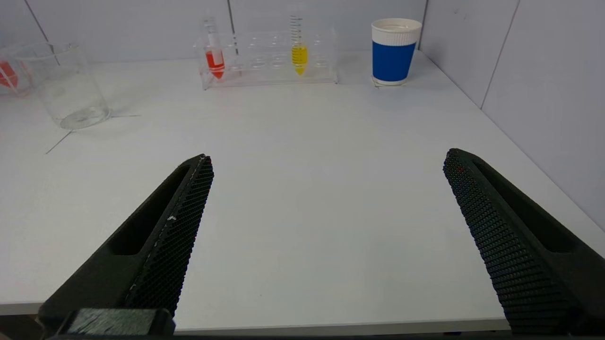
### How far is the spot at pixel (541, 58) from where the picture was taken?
about 32.6 centimeters

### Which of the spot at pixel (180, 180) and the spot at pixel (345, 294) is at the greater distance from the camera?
the spot at pixel (345, 294)

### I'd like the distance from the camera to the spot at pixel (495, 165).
about 34.3 centimeters

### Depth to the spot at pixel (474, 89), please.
about 45.9 centimeters

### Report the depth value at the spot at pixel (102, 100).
about 45.9 centimeters

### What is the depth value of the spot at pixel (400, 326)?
about 20.9 centimeters

